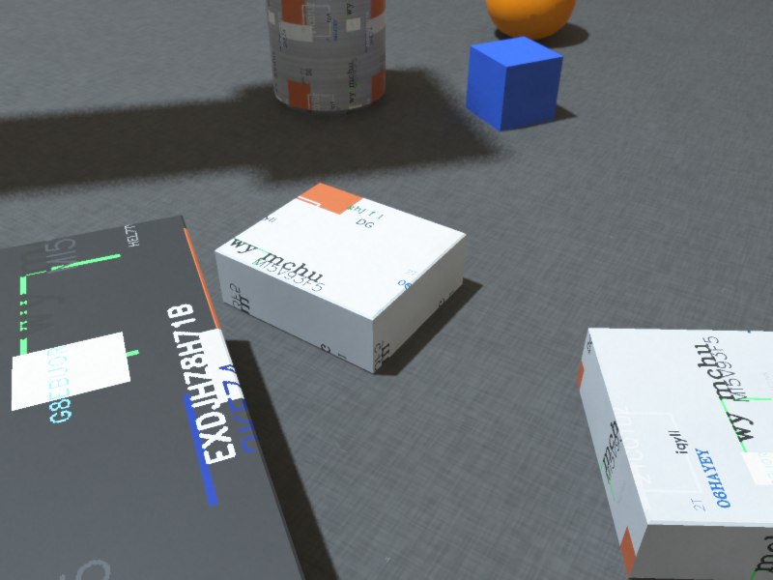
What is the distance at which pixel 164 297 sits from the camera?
0.232 metres

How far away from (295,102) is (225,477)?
0.360 m

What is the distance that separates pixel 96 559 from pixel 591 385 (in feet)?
0.586

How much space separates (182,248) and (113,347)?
52 millimetres

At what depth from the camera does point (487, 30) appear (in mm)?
643

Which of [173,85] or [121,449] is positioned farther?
[173,85]

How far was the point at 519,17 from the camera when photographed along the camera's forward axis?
1.927 ft

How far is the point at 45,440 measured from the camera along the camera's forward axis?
18.4 cm

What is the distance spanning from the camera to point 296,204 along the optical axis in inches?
13.51

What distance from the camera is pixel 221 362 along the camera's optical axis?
207mm

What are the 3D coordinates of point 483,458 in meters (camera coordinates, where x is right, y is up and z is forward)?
(0.035, -0.060, 0.259)

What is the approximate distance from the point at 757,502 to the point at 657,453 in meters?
0.030

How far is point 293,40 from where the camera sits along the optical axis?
0.464 meters

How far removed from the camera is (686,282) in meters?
0.344

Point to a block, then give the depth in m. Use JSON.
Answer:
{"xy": [513, 82], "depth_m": 0.459}

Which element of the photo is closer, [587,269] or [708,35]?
[587,269]

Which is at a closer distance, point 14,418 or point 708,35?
point 14,418

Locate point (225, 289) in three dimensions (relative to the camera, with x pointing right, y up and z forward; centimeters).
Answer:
(-7.2, 0.0, 32.4)
